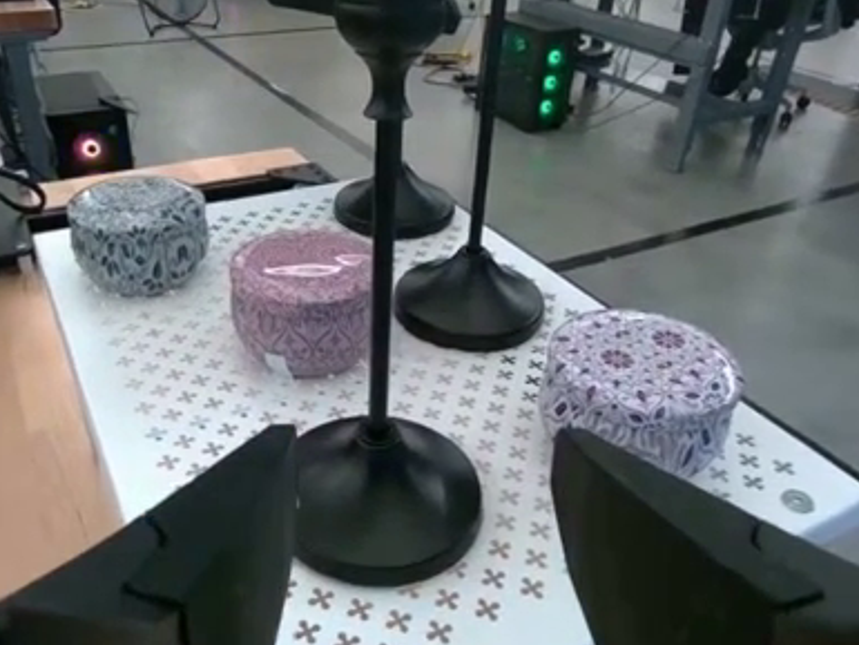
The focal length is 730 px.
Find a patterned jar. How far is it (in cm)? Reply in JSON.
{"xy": [643, 384], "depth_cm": 22.1}
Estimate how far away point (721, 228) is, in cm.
272.3
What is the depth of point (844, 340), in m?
2.134
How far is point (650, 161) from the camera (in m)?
3.258
